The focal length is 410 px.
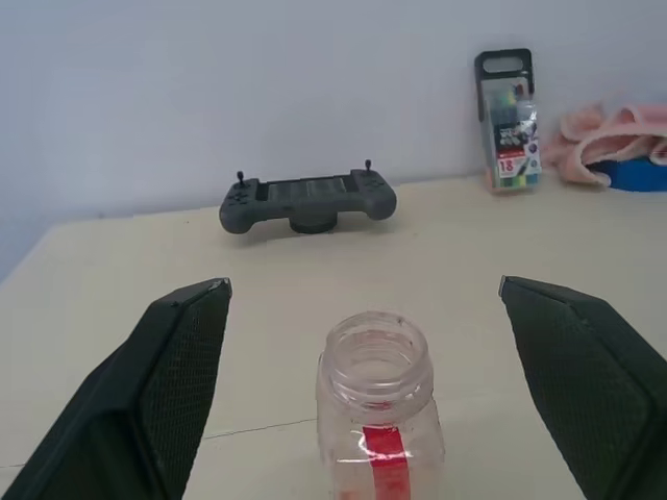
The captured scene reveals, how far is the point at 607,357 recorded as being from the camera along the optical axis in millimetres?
65

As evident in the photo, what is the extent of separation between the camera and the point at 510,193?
58.6 centimetres

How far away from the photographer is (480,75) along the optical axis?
0.56 m

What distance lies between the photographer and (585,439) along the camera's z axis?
0.232 feet

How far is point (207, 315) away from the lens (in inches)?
3.42

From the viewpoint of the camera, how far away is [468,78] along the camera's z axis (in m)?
0.58

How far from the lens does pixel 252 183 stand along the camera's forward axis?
20.31 inches

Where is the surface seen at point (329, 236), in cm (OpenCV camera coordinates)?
(-0.5, -1.8, 51.2)

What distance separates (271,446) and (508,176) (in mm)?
467

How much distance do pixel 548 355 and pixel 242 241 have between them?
18.06 inches

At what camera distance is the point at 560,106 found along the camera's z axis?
617 mm

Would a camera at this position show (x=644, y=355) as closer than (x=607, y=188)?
Yes

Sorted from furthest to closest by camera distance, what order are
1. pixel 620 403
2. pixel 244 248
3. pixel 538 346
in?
pixel 244 248 > pixel 538 346 > pixel 620 403

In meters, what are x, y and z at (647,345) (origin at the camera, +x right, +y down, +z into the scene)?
(0.050, 0.015, 0.065)

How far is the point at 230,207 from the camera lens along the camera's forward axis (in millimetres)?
468

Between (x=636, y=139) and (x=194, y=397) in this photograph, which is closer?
(x=194, y=397)

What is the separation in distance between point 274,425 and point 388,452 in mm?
150

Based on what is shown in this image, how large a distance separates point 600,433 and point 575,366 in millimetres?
11

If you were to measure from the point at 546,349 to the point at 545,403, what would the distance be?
1.2 centimetres

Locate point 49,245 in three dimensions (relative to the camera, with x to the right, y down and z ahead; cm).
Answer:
(-37.3, -0.8, 53.4)

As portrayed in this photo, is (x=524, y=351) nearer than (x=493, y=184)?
Yes

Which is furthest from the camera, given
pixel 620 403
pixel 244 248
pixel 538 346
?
pixel 244 248
